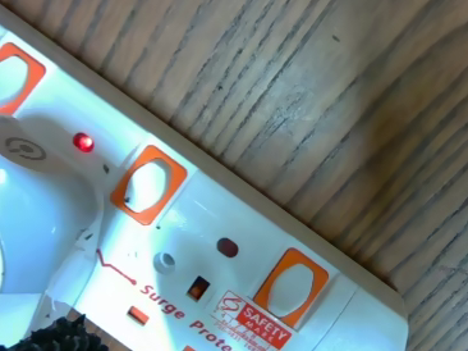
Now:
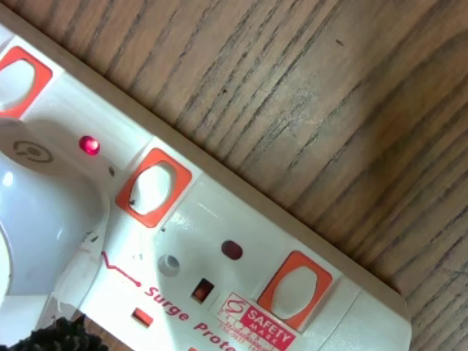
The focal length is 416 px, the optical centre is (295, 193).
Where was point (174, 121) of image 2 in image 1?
[169, 117]
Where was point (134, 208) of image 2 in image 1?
[129, 205]
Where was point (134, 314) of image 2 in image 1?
[130, 312]
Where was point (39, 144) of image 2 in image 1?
[32, 141]
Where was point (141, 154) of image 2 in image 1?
[136, 151]
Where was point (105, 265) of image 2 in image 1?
[100, 263]
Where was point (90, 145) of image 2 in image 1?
[84, 142]
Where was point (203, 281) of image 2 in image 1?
[199, 279]
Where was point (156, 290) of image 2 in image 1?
[151, 288]
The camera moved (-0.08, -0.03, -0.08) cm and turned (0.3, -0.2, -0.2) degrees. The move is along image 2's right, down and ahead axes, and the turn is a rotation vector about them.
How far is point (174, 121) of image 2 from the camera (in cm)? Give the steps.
In image 1: (169, 117)
Lens distortion: small
With the camera's turn undone = (169, 117) rotated by (-0.3, 0.2, 0.2) degrees = (171, 119)
Disparity in x = 171 - 174 = -3 px, too small to triangulate
Depth by eye ≈ 14.6 cm
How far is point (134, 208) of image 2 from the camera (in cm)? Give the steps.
In image 1: (129, 205)
Lens distortion: small
With the camera's turn undone = (129, 205) rotated by (-0.3, 0.2, 0.2) degrees = (131, 207)
Disparity in x = 131 - 134 = -3 px, too small to triangulate
Depth by eye ≈ 12.9 cm
